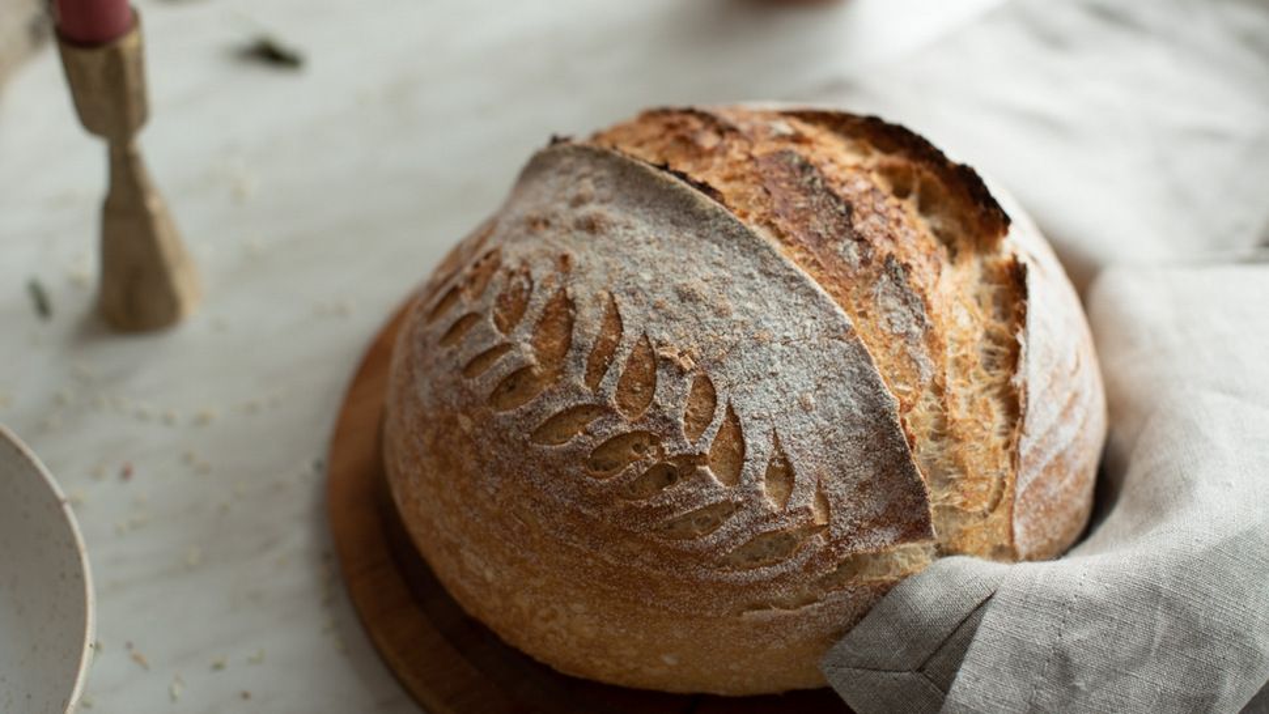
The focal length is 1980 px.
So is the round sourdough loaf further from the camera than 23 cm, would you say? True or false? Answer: True.
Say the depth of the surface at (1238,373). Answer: ~63.8 cm.
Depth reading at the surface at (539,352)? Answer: ~60.4 cm.
